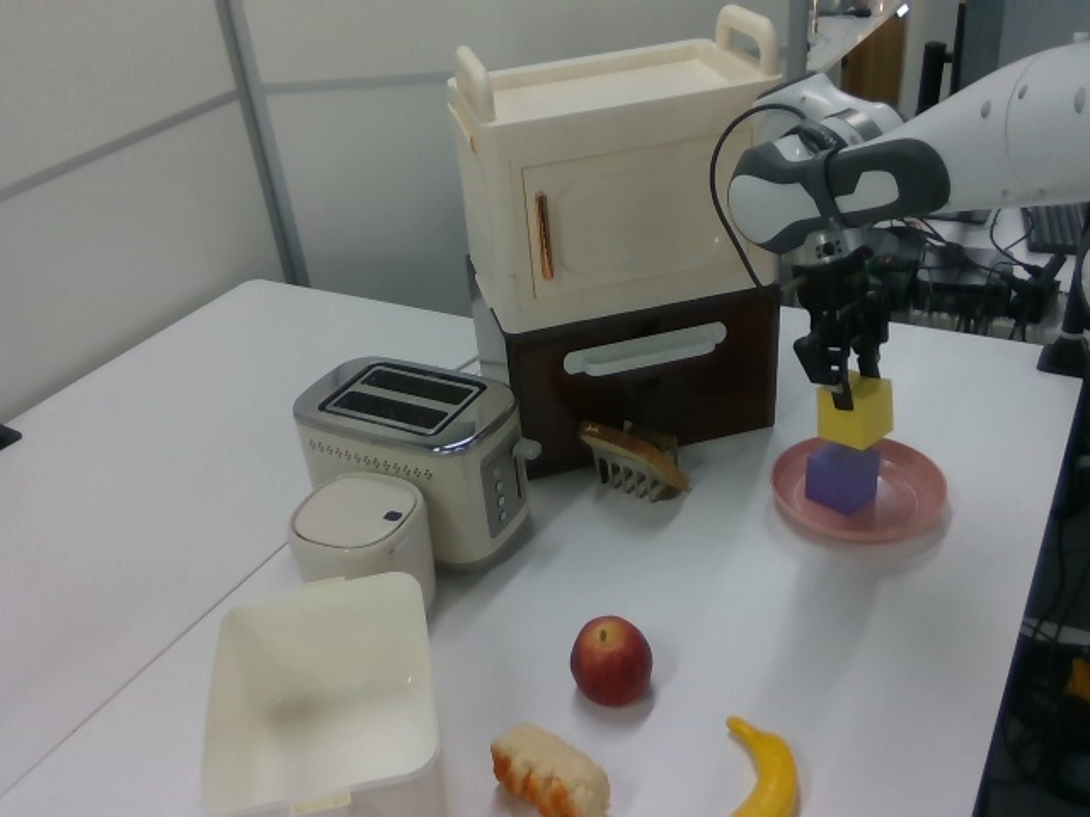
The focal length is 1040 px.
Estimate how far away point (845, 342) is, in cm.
111.7
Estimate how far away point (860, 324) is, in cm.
113.2
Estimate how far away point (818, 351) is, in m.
1.098
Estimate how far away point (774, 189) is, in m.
0.915
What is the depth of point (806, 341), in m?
1.103
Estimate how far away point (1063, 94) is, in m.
0.678
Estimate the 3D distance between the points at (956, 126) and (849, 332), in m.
0.378
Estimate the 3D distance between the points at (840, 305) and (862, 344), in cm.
10.2
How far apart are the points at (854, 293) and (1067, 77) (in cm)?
41.9
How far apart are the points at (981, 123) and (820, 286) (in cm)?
35.4
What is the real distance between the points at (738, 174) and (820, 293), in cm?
20.2
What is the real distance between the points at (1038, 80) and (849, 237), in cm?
36.2
